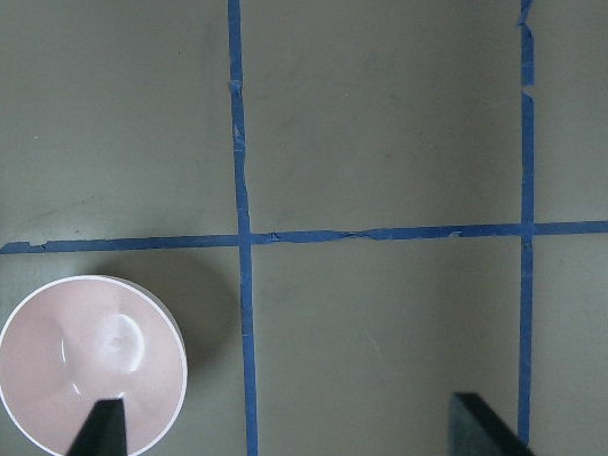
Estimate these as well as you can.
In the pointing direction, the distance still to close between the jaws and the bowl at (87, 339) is 30.3 cm.
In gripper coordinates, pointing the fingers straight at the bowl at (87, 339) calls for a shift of 15.1 cm to the left and 7.9 cm down.
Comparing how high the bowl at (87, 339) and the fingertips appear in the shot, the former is higher.
